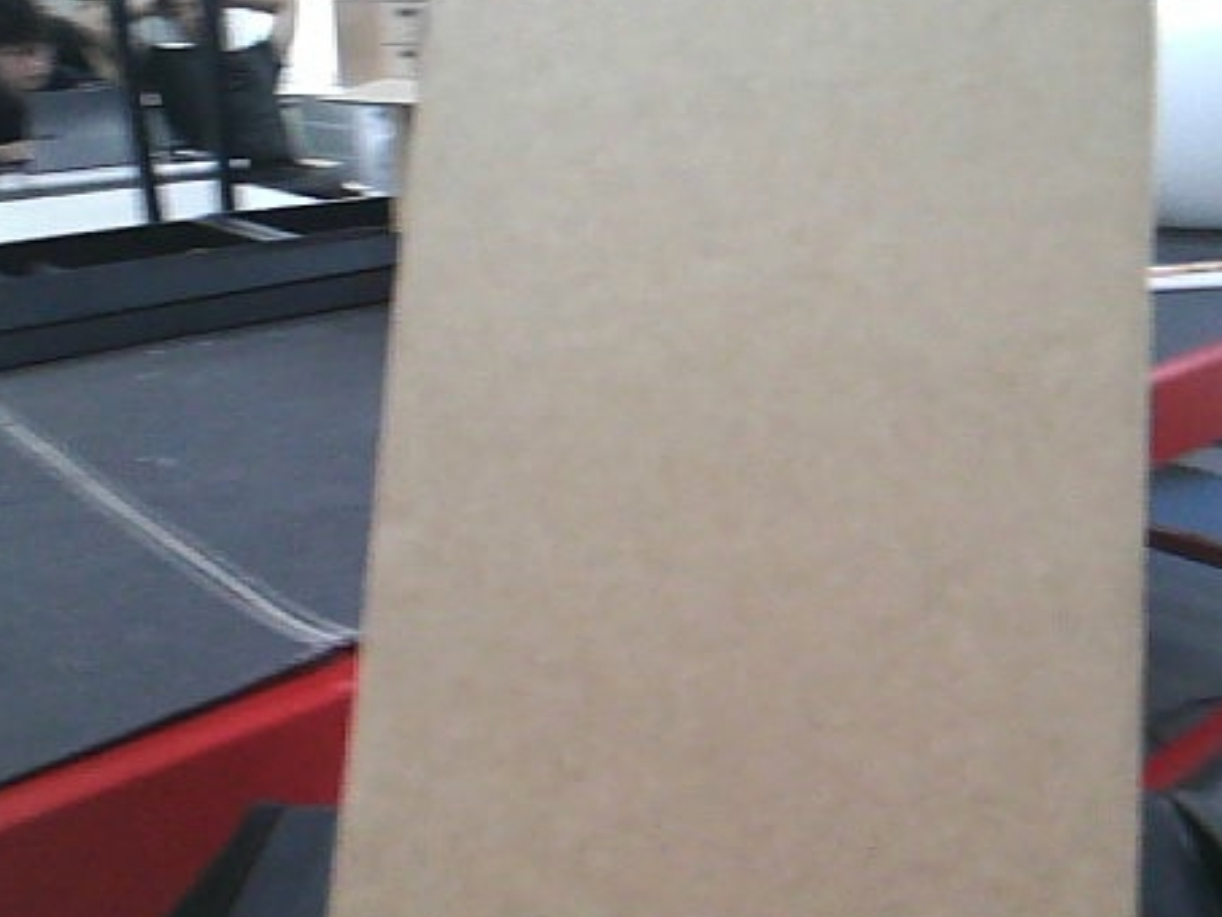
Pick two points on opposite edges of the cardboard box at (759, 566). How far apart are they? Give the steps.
Physical span ≈ 4.9 cm
Opposite edges: (371, 556), (1143, 577)
Apparent span = √((1143 − 371)² + (577 − 556)²) = 772 px
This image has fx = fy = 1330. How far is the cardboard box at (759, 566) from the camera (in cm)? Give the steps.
Distance from the camera = focal length × physical span / apparent span = 1330 × 4.9 / 772 = 8.4 cm
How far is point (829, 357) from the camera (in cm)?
8.6
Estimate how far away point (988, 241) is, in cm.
8.5
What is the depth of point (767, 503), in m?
0.084
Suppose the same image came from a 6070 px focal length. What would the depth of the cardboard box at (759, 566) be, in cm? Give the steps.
Distance from the camera = focal length × physical span / apparent span = 6070 × 4.9 / 772 = 38.5 cm
